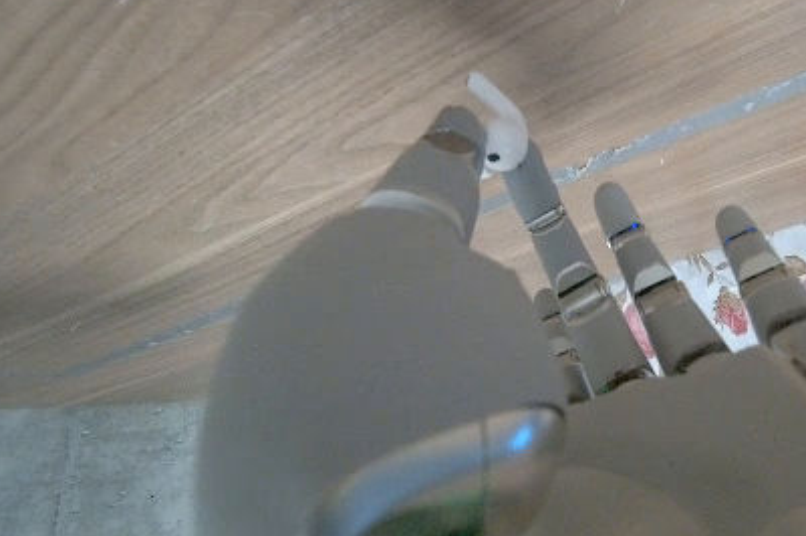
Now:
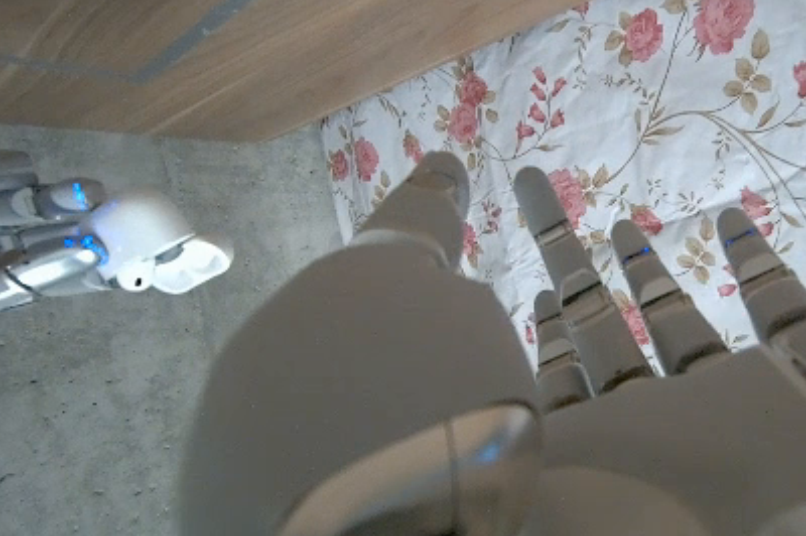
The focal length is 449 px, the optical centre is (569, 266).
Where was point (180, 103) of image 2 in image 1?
[106, 385]
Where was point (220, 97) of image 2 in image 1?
[153, 378]
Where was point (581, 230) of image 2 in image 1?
hidden
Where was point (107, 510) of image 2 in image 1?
out of view
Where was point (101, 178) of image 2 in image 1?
out of view
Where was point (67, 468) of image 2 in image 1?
out of view
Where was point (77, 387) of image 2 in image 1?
out of view
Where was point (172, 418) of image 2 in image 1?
out of view
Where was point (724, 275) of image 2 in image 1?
out of view
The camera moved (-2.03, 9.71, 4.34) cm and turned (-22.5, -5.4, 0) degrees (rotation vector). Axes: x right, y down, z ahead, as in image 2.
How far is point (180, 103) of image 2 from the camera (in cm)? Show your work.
Same point in image 1: (106, 385)
Lens distortion: small, but non-square pixels can throw off triangulation
Estimated depth ≈ 59.6 cm
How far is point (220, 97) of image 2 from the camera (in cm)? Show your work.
Same point in image 1: (153, 378)
Lens distortion: small, but non-square pixels can throw off triangulation
Estimated depth ≈ 59.9 cm
